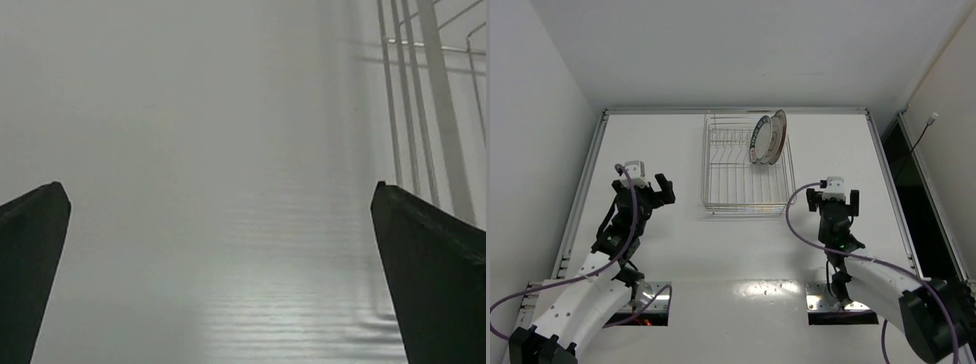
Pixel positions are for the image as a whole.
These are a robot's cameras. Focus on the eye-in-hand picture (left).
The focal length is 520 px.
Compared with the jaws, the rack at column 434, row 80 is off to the right.
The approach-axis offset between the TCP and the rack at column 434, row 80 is 21 centimeters.
